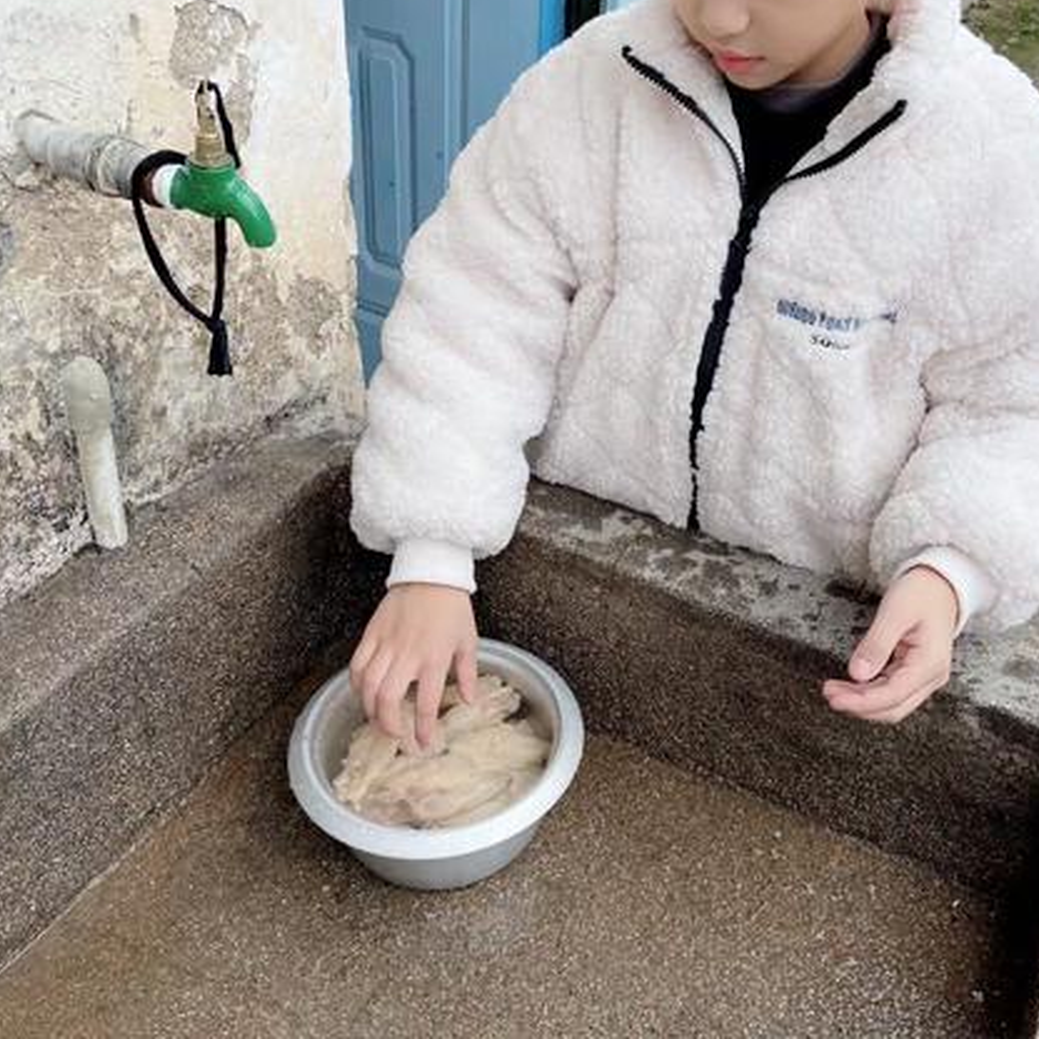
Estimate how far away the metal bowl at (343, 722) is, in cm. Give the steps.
Opposite edges: (286, 754), (584, 754)
Real size ≈ 28.9 cm
Apparent size = 584 − 286 = 298 px
Focal length ≈ 1310 px
Distance = focal length × real size / apparent size = 1310 × 28.9 / 298 = 127.0 cm
